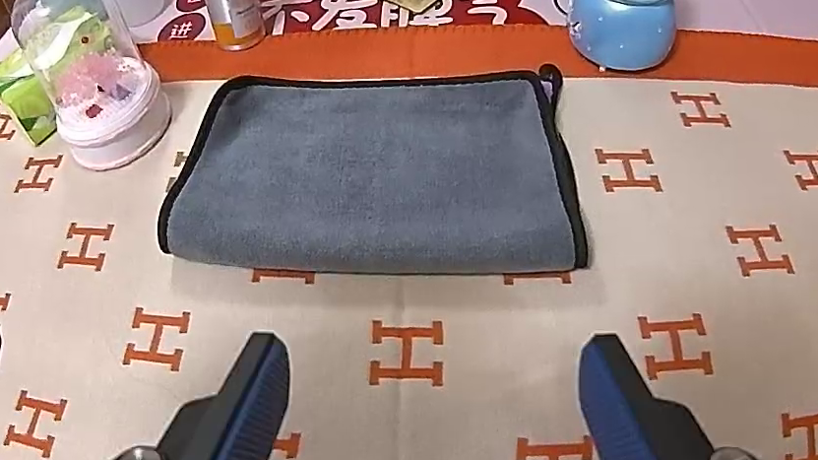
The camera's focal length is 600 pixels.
> How far off is the grey towel from whoever took this picture (centimeters)? Roughly is fine. Say it as you would aloud.
Forty-four centimetres
> Measure the straight-line distance from the grey towel at (407,173) to the orange-and-cream cloth at (811,267). [centimeters] Roughly is fine. Say it as you would aloud.
Thirty-two centimetres
